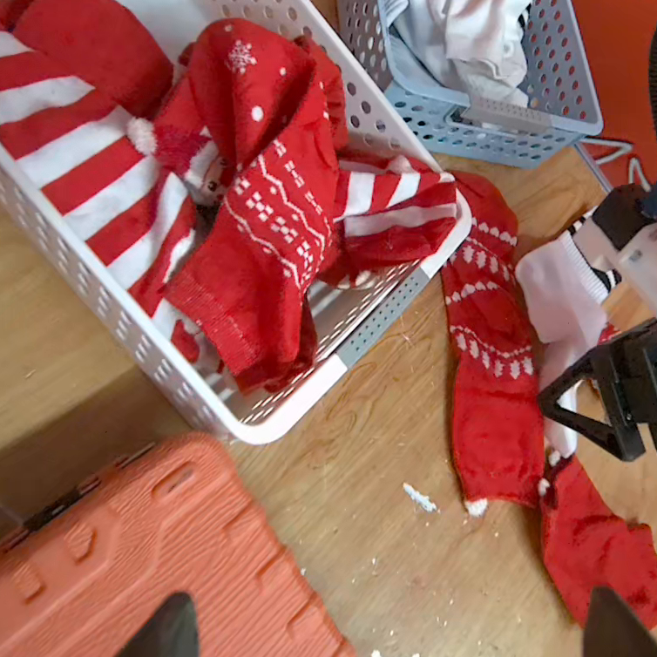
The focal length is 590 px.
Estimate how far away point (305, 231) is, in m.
0.311
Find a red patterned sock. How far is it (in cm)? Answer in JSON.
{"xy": [496, 384], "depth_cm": 44.6}
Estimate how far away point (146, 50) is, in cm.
34.8
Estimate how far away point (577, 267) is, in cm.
49.2
